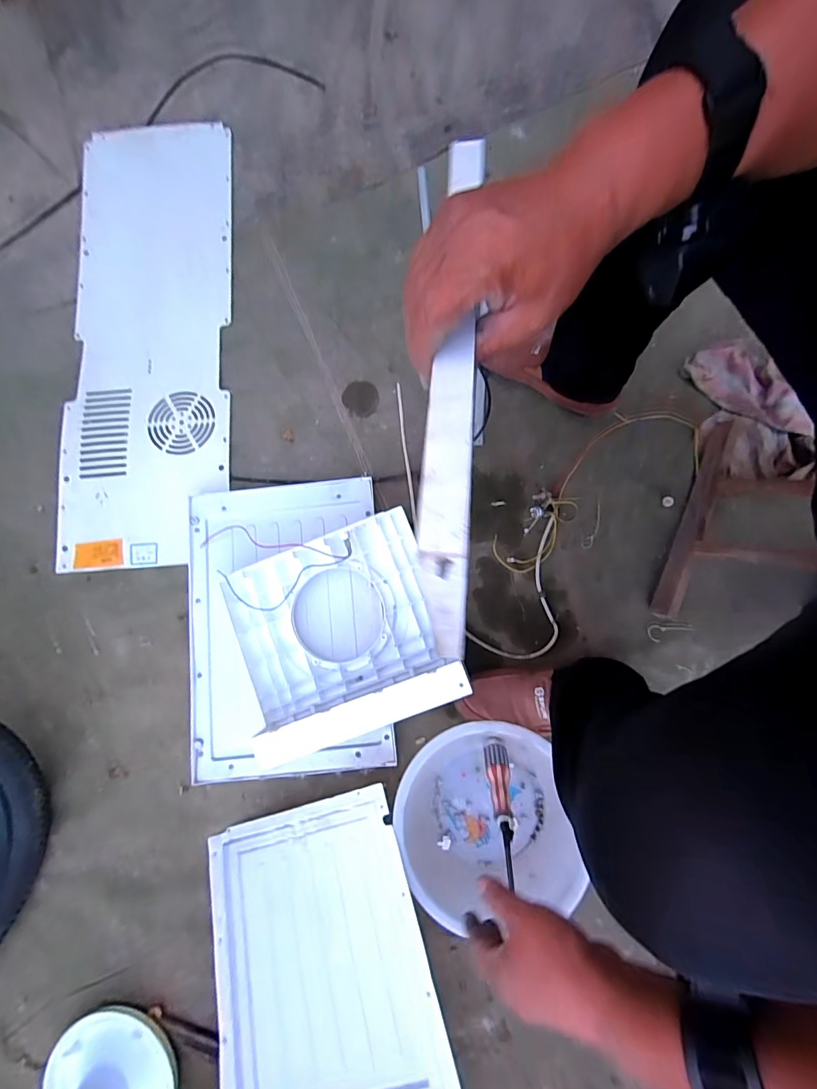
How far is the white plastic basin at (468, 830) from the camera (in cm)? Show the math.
Opposite edges: (508, 724), (565, 917)
Physical size ≈ 28.1 cm
Size in the image = √((565 - 508)² + (917 - 724)²) = 201 px
Focal length ≈ 440 px
Distance = focal length × physical size / size in the image = 440 × 28.1 / 201 = 61.5 cm
